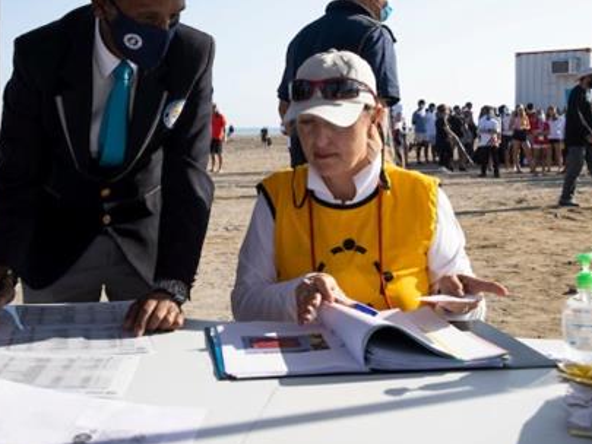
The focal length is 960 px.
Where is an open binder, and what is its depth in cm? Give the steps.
Position in the image: (364, 346)
Edge pixels: (209, 346), (548, 358)
Apparent size = √((548 - 209)² + (358 - 346)²) = 339 px
Real size ≈ 56.8 cm
Distance = focal length · real size / apparent size = 960 · 56.8 / 339 = 160.8 cm
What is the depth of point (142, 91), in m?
2.059
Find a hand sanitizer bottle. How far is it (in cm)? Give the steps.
Position in the image: (589, 317)
Edge pixels: (588, 253), (591, 364)
Apparent size = √((591 - 588)² + (364 - 253)²) = 111 px
Real size ≈ 18.4 cm
Distance = focal length · real size / apparent size = 960 · 18.4 / 111 = 159.1 cm
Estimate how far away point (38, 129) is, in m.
2.087
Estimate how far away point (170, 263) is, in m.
1.917
